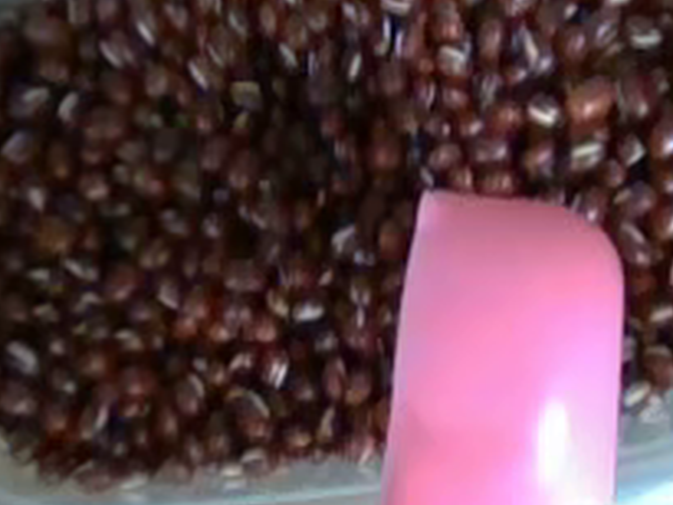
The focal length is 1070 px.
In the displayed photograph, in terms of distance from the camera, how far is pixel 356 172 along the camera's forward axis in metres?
0.19

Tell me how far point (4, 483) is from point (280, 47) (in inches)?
3.47

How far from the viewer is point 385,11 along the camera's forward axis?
193 mm

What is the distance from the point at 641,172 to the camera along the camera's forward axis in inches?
7.16

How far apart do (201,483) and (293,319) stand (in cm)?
3.2

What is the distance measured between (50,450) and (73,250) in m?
0.04

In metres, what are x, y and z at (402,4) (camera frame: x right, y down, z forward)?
(0.012, -0.045, 0.192)

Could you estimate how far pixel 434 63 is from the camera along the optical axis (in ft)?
0.63

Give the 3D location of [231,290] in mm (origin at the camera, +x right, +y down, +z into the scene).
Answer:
(-18, 7, 189)

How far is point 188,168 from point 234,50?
0.02 m

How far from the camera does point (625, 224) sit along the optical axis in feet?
0.59

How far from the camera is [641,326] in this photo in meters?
0.18

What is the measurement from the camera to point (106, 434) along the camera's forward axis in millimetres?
185

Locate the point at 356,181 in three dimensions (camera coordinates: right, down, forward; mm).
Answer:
(4, -13, 191)

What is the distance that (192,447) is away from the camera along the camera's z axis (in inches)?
7.31

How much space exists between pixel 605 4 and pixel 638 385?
6.7 centimetres

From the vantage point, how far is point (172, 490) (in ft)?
0.60
